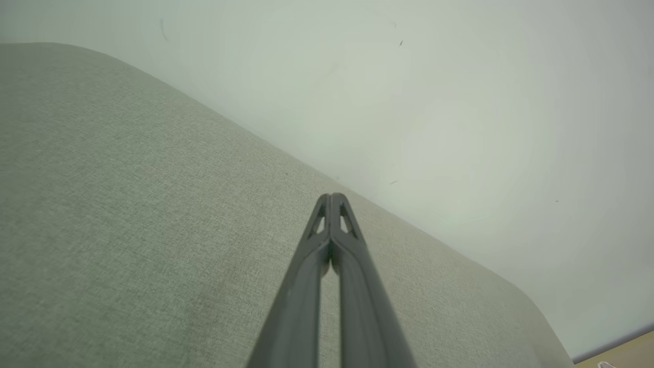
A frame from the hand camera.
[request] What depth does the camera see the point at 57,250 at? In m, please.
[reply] Looks like 0.146m.
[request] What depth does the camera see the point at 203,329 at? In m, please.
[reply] Looks like 0.161m.
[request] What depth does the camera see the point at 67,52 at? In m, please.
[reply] Looks like 0.289m.
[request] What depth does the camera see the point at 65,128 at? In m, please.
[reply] Looks like 0.209m.
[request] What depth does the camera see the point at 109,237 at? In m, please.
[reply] Looks like 0.167m.
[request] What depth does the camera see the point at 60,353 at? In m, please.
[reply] Looks like 0.117m.
